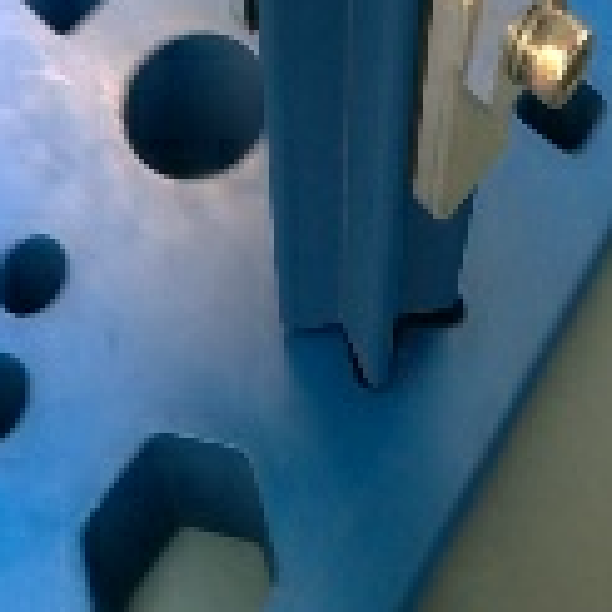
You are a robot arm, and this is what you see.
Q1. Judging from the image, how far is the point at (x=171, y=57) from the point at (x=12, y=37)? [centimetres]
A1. Somewhere around 4.8 cm.

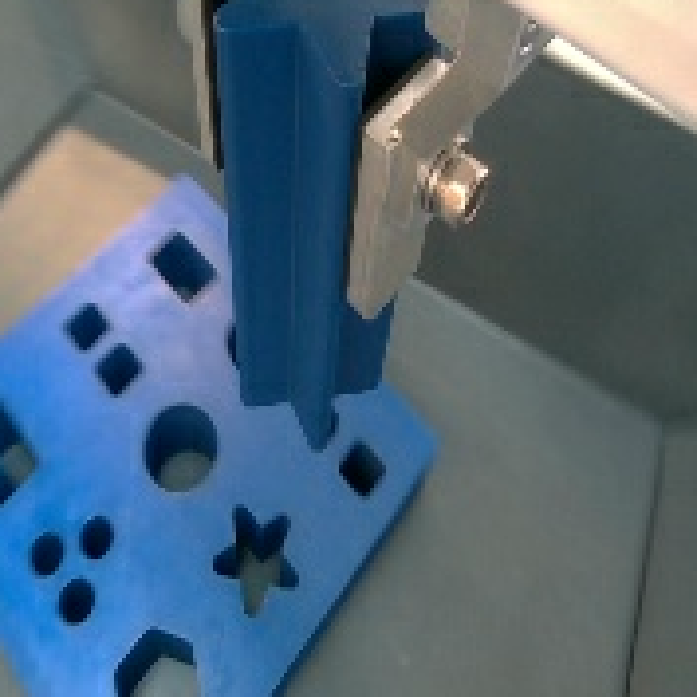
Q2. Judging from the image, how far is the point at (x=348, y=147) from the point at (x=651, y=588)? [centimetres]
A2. Somewhere around 37.0 cm.

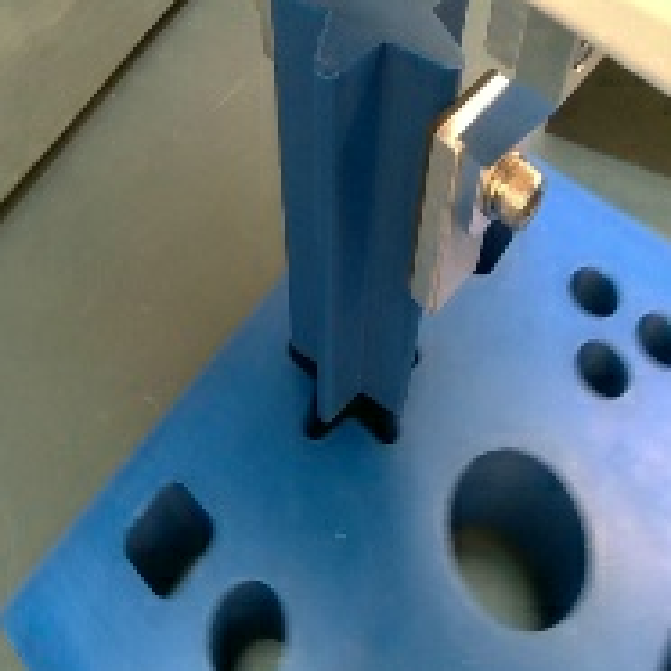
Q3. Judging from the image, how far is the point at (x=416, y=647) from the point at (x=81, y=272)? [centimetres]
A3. Somewhere around 21.5 cm.

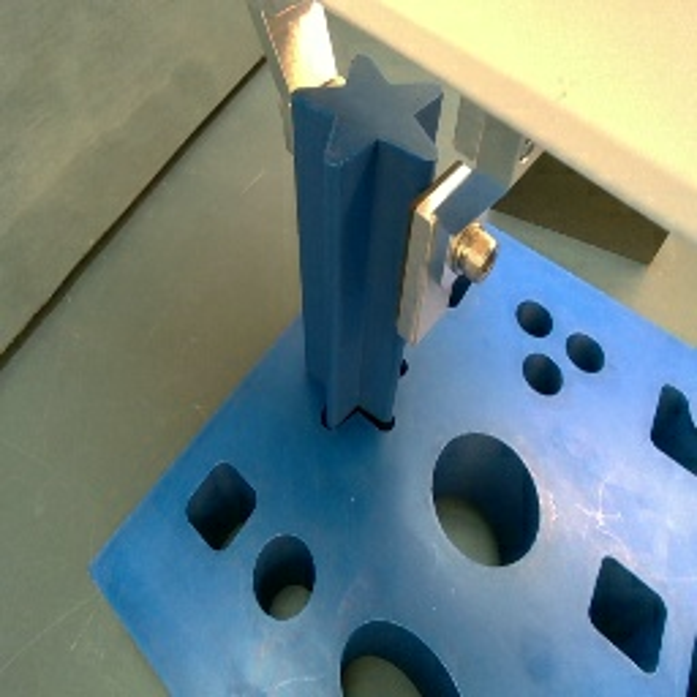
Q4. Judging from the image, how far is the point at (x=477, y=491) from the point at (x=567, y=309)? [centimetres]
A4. Somewhere around 8.6 cm.

